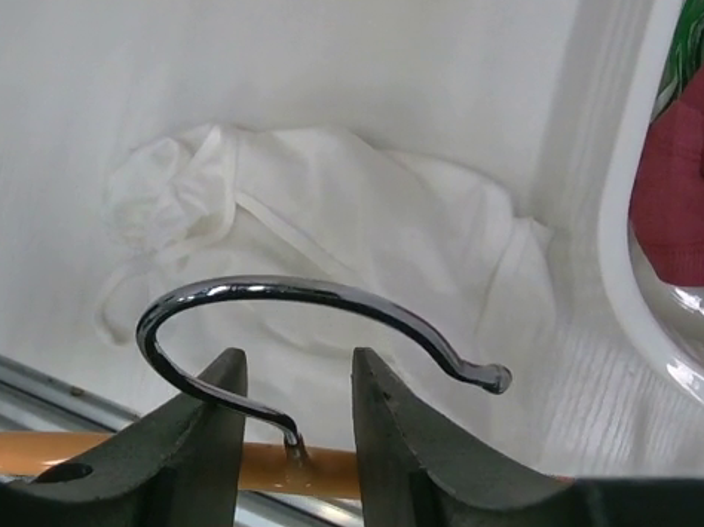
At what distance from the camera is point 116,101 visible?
370 mm

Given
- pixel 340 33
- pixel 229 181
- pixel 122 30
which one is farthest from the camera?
pixel 122 30

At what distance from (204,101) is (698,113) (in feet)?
0.849

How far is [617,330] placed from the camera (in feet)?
0.976

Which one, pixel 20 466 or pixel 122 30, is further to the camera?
pixel 122 30

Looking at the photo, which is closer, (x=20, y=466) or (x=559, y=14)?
(x=20, y=466)

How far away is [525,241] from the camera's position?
284mm

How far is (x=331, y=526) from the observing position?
33.2 centimetres

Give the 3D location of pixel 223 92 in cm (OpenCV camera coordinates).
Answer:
(-7.8, -10.4, 35.2)

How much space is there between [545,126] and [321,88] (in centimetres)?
12.5

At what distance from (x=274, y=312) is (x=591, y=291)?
16.6 centimetres

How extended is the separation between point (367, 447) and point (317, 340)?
212mm

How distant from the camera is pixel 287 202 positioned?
311 millimetres

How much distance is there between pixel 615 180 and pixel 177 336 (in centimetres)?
25.6

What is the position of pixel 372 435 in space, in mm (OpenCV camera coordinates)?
(3, 30, 100)

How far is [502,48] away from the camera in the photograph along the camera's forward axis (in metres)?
0.315

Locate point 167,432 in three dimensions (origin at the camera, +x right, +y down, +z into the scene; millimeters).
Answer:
(-29, 26, 87)

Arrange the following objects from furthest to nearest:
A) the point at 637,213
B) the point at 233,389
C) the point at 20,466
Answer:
the point at 637,213, the point at 20,466, the point at 233,389

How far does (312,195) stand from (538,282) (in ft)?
0.399

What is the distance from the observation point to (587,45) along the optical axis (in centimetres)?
30.5

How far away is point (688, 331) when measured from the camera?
11.22 inches

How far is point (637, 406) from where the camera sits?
0.294 metres
